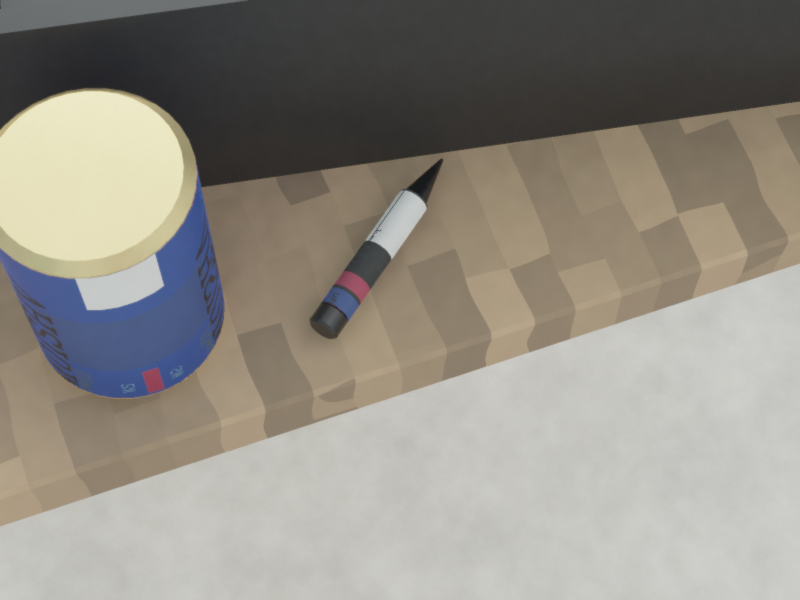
### Please tell me the depth of the can at (109, 241) as seen from the camera. Report lengths in cm. A rough figure will do.
~54 cm

### Identify whichever of point (267, 19) and point (712, 119) lies farther from the camera.
point (712, 119)

### Quick one: depth of the marker at (374, 256), in cm? A rough figure will do.
~64 cm

### please estimate depth for point (563, 200)
Report lengths in cm. A rough figure will do.
~67 cm

### Please report the distance between the lens and point (314, 562). Report lengths in cm. A rough figure will do.
~157 cm

### I'd like the distance from the camera to point (70, 192). Report lengths in cm. A rough figure will do.
~54 cm

### Work out how far point (0, 275) is from the camera's viewpoint. Report lengths in cm. A rough figure will do.
~65 cm

### The marker at (374, 256) from the can at (109, 241), distance, in cm? A rough figure will do.
~14 cm

